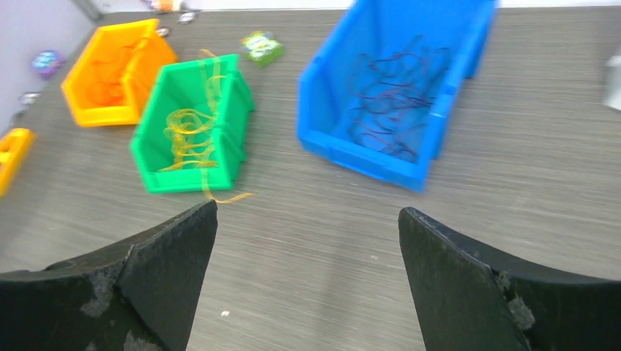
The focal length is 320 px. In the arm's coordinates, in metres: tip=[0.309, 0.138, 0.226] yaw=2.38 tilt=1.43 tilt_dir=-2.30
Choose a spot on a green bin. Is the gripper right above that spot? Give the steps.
Green bin: at (177, 93)
Where the gripper would land: (359, 296)
Error right in the image ≈ -0.241 m
Error up in the image ≈ 0.285 m
Image right, in the arm's axes = (cos(yaw), sin(yaw)) = (cos(2.38), sin(2.38)) = (-0.724, 0.690)
Image up, in the arm's axes = (-sin(yaw), cos(yaw)) = (-0.690, -0.724)
Move = error right × image right + error up × image up = -0.241 × (-0.724, 0.690) + 0.285 × (-0.690, -0.724) = (-0.022, -0.373) m
Target = tip + move = (0.309, 0.138) + (-0.022, -0.373) = (0.287, -0.235) m
Distance to move = √((-0.022)² + (-0.373)²) = 0.374 m
Lined up (within 0.02 m)? 0.374 ≥ 0.02, so no
